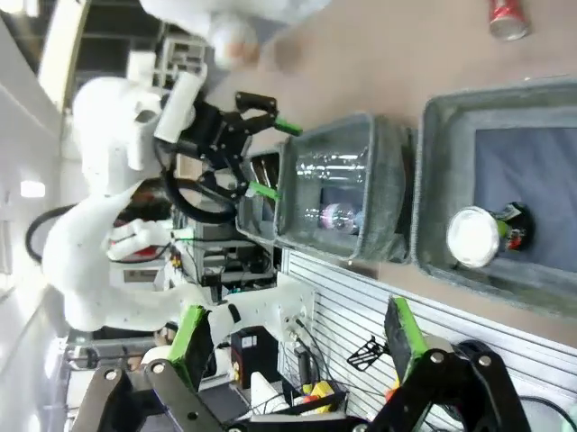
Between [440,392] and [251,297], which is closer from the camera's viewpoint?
[440,392]

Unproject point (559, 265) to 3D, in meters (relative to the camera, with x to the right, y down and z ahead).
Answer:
(0.306, 0.049, 0.278)

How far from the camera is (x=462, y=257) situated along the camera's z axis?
0.28 metres

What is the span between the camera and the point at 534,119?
29.5 centimetres

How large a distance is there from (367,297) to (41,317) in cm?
410.0

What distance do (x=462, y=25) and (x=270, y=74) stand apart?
632mm

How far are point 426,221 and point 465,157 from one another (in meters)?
0.10

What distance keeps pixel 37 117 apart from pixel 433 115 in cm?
435.3

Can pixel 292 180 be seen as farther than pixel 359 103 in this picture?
Yes

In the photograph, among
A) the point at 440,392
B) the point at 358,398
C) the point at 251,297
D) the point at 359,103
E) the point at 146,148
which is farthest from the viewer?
the point at 251,297

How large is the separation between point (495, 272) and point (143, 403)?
1.319 feet

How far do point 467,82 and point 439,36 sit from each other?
98 mm

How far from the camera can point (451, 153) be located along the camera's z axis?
401 mm

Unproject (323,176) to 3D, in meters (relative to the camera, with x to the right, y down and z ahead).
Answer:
(0.072, -0.095, 0.679)

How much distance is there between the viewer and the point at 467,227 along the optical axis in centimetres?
27.6

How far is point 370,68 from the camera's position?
1.821ft

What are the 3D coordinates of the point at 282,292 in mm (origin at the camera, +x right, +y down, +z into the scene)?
(-18, 214, 996)

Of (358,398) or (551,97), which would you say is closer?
(551,97)

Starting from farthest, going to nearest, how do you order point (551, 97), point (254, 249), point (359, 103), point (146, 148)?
1. point (254, 249)
2. point (359, 103)
3. point (146, 148)
4. point (551, 97)

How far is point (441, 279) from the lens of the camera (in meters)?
0.34

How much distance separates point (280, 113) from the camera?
2.808ft

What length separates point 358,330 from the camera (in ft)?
2.65

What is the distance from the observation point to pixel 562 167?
0.892 feet
